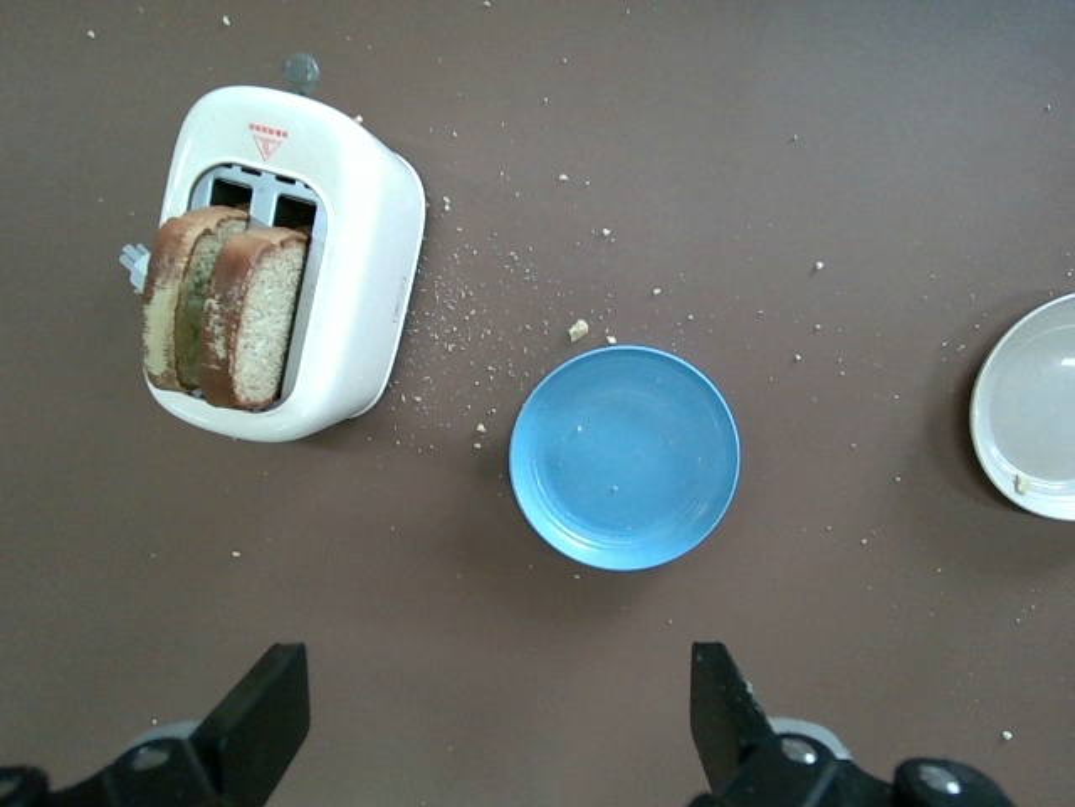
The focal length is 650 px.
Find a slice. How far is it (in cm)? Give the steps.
Location: (247, 315)
Opposite edges: (230, 408), (264, 229)
Size in pixels = √((264 − 230)² + (408 − 229)²) = 182 px
Actual size ≈ 10.1 cm
Distance = focal length × actual size ÷ size in pixels = 650 × 10.1 ÷ 182 = 36.1 cm
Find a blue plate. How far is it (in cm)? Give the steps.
Location: (625, 437)
Opposite edges: (509, 458), (738, 458)
Size in pixels = 738 − 509 = 229 px
Actual size ≈ 19.6 cm
Distance = focal length × actual size ÷ size in pixels = 650 × 19.6 ÷ 229 = 55.6 cm
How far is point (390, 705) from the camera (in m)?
0.626
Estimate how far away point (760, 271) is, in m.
0.553
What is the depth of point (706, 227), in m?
0.548
